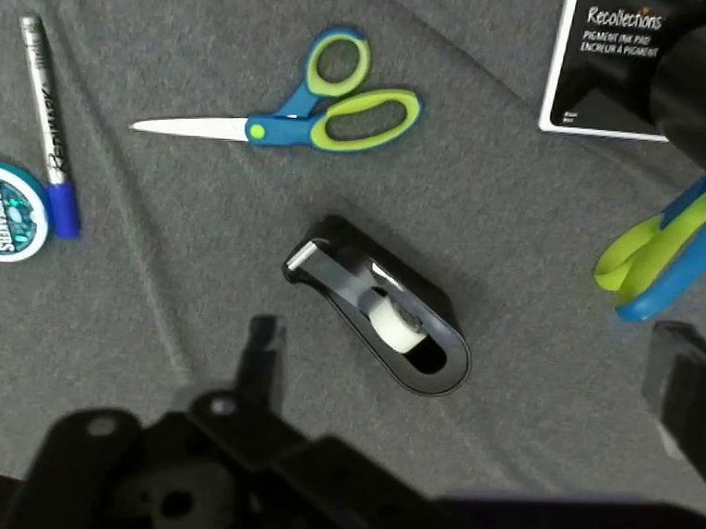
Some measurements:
Input: What's the depth to the marker @ <51, 130> (inches)? Answer in JSON.
Output: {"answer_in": 18.9}
Input: Depth to the spot at pixel <464, 527>, please. Measure in inches. Answer in JSON.
Output: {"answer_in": 3.1}
Input: What's nearer the camera in this picture, the spot at pixel <256, 278> or the spot at pixel <633, 87>? Answer in JSON.
Output: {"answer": "spot at pixel <633, 87>"}
Input: Compute the depth of the spot at pixel <48, 276> in camera coordinates. Measure in inches. Answer in JSON.
Output: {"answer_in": 21.5}
Input: Give an estimate of the distance between the spot at pixel <648, 5> and the marker @ <51, 130>. Measure in inches. Answer in JSON.
Output: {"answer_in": 16.0}
Input: How much distance separates the camera from the spot at pixel <69, 475> (inches)? Answer in JSON.
Output: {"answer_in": 3.7}
